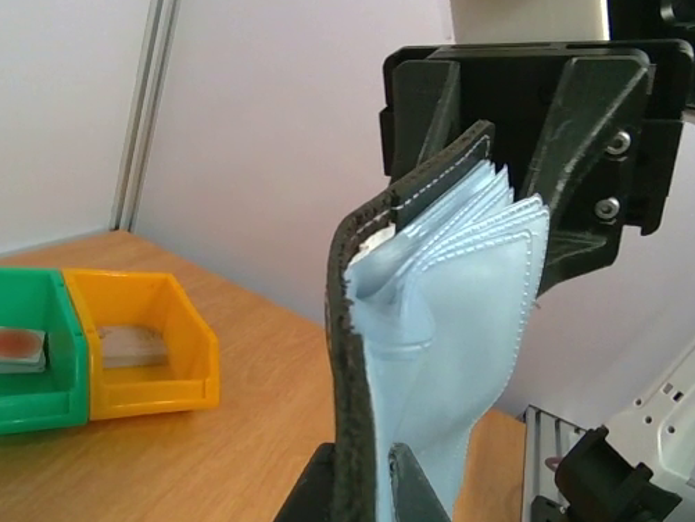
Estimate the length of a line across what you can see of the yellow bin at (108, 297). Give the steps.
Actual size: about 11.7 cm
Edge pixels: (88, 344), (211, 331)
Apparent size = sqrt((211 - 88)^2 + (344 - 331)^2) = 124 px
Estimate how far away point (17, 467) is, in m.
0.425
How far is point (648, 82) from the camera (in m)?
0.149
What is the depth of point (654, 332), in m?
0.712
